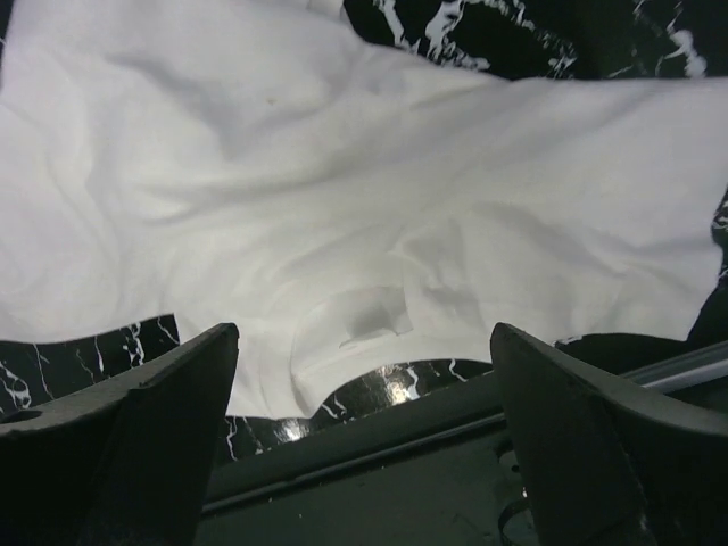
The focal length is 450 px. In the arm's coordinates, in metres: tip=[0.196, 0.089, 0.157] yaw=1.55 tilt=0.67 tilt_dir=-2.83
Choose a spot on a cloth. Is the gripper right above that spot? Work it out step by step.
Cloth: at (216, 159)
Where the gripper would land: (423, 255)
Gap right in the picture: about -0.123 m
Gap up in the picture: about 0.060 m
Picture right, in the arm's axes = (cos(yaw), sin(yaw)) = (cos(1.55), sin(1.55)) = (0.021, 1.000)
Picture up, in the arm's axes = (-sin(yaw), cos(yaw)) = (-1.000, 0.021)
Move = gap right * picture right + gap up * picture up = -0.123 * (0.021, 1.000) + 0.060 * (-1.000, 0.021) = (-0.063, -0.122) m
New position = tip + move = (0.196, 0.089) + (-0.063, -0.122) = (0.133, -0.033) m
Length of the move = sqrt((-0.063)^2 + (-0.122)^2) = 0.137 m
Lined up (within 0.02 m)? 0.137 >= 0.02, so no
